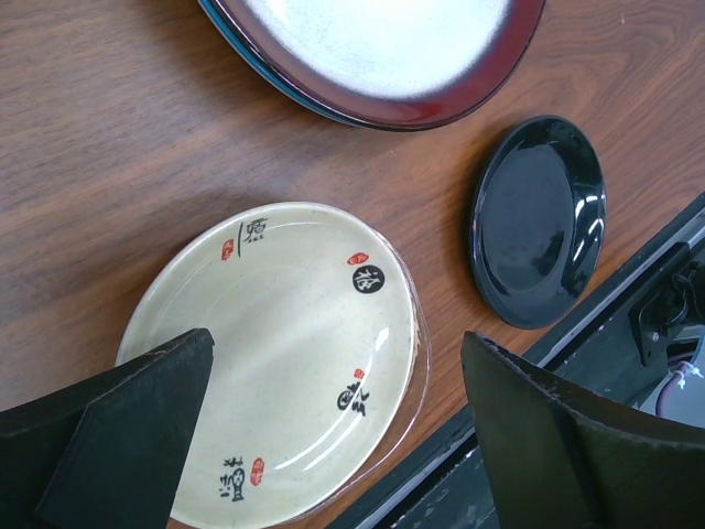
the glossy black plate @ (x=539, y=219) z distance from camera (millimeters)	320
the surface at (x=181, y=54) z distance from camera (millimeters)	184
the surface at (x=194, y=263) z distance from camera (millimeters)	166
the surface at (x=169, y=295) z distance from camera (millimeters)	161
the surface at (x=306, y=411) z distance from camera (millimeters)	221
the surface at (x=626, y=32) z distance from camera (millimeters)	354
